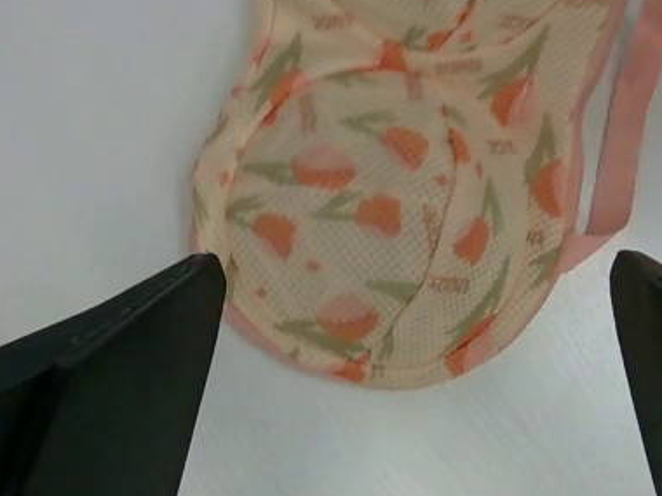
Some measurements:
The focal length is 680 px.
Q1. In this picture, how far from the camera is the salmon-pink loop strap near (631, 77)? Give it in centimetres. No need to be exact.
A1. About 35 cm.

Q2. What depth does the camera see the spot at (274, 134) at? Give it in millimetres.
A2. That's 314 mm.

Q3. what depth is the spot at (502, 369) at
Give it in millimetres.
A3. About 330 mm from the camera.

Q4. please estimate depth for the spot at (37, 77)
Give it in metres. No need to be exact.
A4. I'd estimate 0.35 m.

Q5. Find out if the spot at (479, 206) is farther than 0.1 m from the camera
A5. yes

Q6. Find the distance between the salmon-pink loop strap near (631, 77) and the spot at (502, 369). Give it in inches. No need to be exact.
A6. Looks like 7 in.

